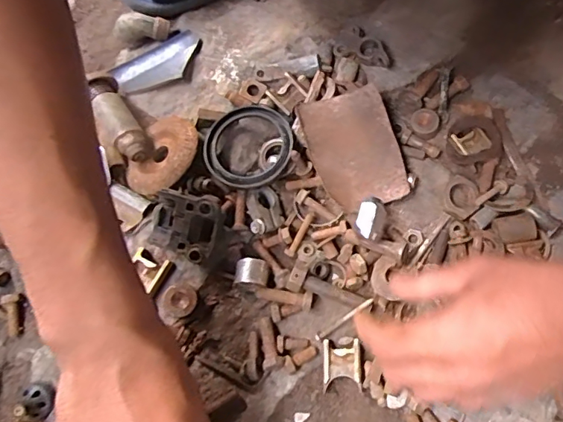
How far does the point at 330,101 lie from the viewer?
1.365 feet

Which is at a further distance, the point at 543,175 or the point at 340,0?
the point at 340,0

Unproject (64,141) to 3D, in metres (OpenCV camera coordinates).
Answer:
(-0.106, -0.036, 0.265)

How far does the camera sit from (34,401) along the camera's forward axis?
384 millimetres

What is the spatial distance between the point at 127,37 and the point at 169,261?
21.4 centimetres

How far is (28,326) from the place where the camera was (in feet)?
1.349

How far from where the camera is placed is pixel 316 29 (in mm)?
461

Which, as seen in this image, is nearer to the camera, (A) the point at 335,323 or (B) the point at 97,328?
(B) the point at 97,328

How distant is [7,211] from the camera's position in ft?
0.864

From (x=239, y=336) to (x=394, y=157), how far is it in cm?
18.6

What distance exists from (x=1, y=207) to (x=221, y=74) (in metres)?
0.238

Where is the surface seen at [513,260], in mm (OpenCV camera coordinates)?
(121, 25, 242)

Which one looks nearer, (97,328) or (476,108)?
(97,328)

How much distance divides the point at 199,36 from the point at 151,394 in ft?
1.020

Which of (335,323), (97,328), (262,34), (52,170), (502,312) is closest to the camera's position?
(502,312)

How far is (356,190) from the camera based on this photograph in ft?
1.315

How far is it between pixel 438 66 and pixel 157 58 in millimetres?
259

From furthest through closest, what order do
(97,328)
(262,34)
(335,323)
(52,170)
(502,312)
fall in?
(262,34) → (335,323) → (97,328) → (52,170) → (502,312)

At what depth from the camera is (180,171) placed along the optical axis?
41.0 cm

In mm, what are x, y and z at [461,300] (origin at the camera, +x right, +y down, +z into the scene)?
(94, 46, 245)

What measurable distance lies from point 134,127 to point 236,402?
0.231 metres

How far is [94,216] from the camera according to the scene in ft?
0.902

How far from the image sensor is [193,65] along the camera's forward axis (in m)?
0.459
